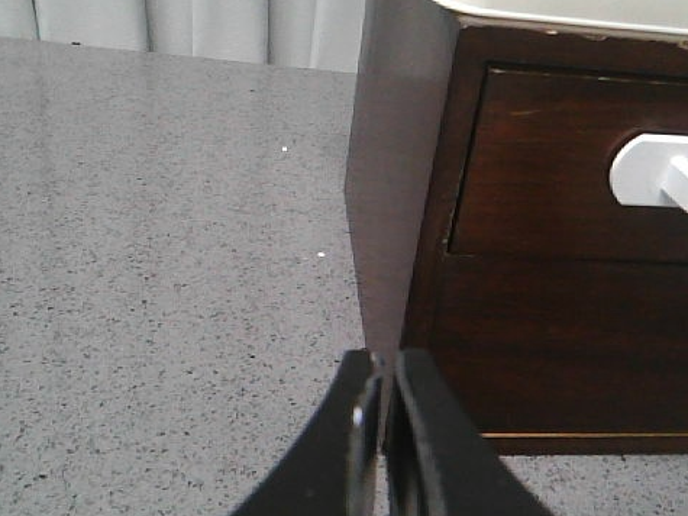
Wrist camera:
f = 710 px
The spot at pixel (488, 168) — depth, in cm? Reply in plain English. From the viewpoint of this photo, the spot at pixel (488, 168) is 26.4 cm away.
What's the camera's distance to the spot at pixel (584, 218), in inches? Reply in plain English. In this image, the depth of the spot at pixel (584, 218) is roughly 11.0 in.
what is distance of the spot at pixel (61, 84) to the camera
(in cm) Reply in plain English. The spot at pixel (61, 84) appears at a camera distance of 64.9 cm.
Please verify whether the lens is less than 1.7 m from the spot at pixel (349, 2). yes
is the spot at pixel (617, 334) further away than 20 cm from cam yes
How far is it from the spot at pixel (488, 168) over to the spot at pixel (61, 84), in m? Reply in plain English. The straight-line distance between the spot at pixel (488, 168) and the spot at pixel (61, 84) is 0.507 m.
